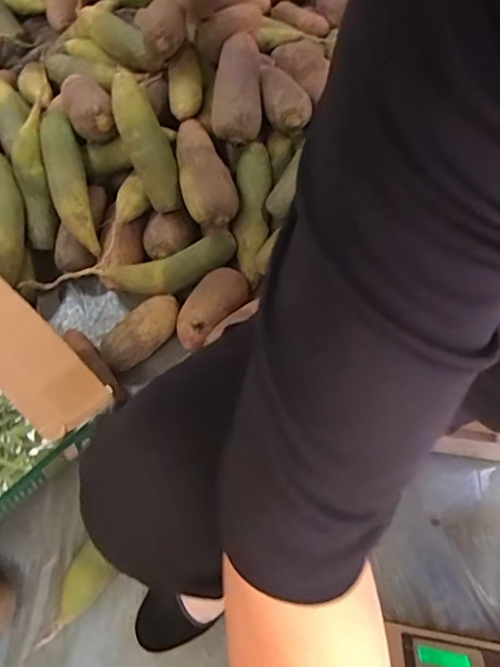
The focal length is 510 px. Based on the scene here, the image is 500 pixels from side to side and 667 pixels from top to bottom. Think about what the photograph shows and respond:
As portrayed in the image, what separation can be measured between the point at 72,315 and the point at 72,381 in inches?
9.39

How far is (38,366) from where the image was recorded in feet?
2.022

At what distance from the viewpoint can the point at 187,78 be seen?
78.9 centimetres

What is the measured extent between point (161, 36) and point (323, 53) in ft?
1.230

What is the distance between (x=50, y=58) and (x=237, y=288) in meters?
0.555

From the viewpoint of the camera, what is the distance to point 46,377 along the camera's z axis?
0.614 metres

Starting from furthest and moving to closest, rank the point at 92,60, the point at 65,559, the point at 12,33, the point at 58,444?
the point at 12,33, the point at 92,60, the point at 65,559, the point at 58,444

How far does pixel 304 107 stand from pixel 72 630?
0.785 metres

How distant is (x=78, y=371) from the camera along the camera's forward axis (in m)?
0.624

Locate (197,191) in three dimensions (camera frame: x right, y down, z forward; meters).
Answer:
(-0.075, -0.201, 0.719)

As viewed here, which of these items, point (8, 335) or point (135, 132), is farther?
point (135, 132)

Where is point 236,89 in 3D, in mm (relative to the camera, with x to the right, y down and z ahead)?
(-20, -362, 755)

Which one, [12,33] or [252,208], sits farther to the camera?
[12,33]

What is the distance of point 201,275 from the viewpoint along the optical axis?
0.776 meters

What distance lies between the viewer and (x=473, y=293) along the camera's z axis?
0.156m

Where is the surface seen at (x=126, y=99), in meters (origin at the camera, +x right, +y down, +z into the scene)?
(-0.174, -0.330, 0.716)

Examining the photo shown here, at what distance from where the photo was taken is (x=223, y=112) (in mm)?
757

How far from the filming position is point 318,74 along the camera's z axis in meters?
0.817

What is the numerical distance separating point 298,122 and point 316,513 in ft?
2.333

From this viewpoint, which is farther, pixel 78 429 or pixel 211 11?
pixel 211 11

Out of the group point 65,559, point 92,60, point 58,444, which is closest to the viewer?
point 58,444

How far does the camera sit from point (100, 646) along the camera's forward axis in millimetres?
631

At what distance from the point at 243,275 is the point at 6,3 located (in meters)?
0.826
